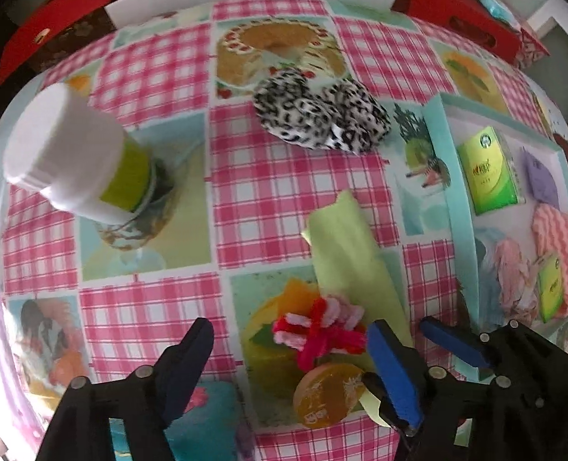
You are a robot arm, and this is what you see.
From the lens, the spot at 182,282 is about 14.5 cm away.
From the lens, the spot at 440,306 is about 15.0 cm away.
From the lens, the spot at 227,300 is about 14.5 cm away.
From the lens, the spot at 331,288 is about 14.4 cm away.
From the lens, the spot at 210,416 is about 9.0 cm away.
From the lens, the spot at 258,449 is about 13.0 cm away.
